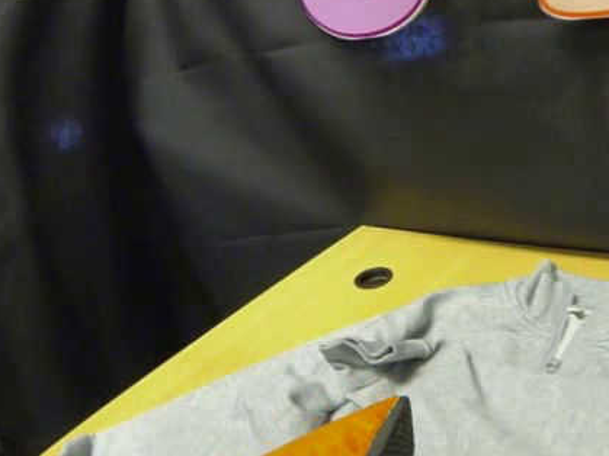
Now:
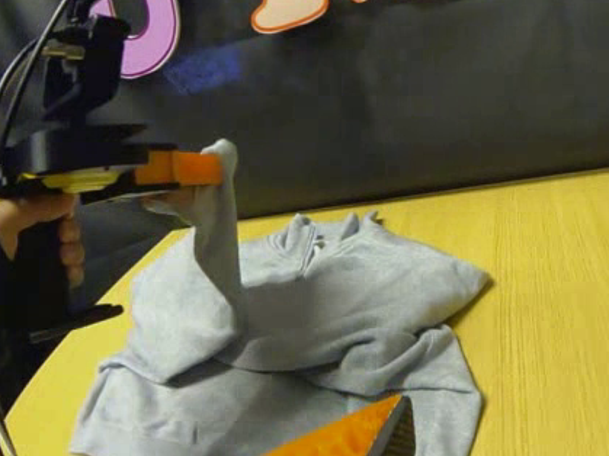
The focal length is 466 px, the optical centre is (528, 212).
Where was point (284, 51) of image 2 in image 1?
[572, 47]
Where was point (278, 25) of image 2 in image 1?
[578, 10]
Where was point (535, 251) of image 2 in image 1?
out of view
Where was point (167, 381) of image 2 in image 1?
out of view
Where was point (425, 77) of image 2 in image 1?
out of view
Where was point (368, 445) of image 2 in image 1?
on the gripper
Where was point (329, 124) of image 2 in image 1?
out of view
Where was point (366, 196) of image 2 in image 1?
out of view
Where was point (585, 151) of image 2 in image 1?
out of view
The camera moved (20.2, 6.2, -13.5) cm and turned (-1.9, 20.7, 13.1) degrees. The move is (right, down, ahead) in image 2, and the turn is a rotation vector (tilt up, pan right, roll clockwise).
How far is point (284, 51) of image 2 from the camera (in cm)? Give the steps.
Match in image 1: (572, 47)
Lens distortion: too large to triangulate
Depth ≈ 60.3 cm
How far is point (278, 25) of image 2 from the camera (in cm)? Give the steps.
Match in image 1: (578, 10)
Lens distortion: too large to triangulate
Depth ≈ 57.6 cm
